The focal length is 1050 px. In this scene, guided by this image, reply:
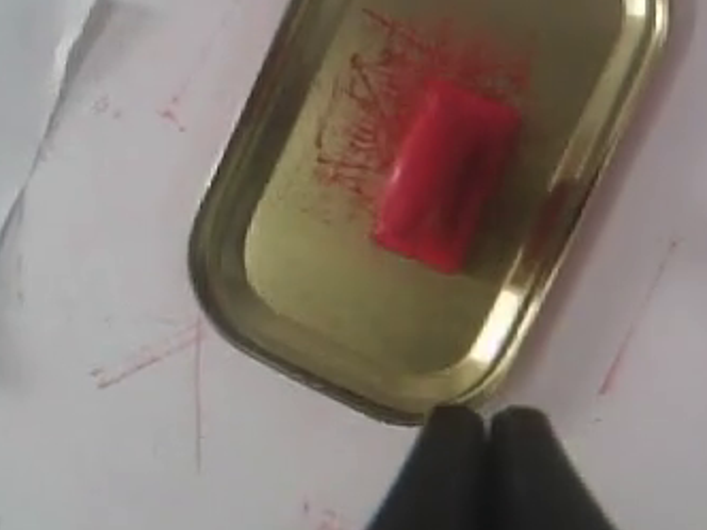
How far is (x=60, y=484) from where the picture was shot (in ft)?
0.929

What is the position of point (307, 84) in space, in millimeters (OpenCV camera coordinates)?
(-11, -45, 266)

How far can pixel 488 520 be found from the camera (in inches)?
4.05

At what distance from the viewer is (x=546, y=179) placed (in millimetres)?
254

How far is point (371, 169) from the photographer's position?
0.264m

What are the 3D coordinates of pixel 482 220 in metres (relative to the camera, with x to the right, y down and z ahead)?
(0.032, -0.011, 0.256)

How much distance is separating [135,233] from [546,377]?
0.112 m

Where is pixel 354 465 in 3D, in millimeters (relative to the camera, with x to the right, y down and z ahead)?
(0, 50, 267)

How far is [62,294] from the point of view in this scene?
0.931 ft

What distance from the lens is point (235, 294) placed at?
0.886ft

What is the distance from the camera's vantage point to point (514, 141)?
0.255 metres

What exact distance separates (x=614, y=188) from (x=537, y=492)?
0.554 ft

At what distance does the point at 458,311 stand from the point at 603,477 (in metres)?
0.054

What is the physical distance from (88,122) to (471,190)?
10.5 centimetres

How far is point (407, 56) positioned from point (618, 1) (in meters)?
0.054

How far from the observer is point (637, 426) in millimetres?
252

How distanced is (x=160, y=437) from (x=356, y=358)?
0.181 ft

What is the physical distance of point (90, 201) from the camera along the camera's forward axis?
0.928 ft
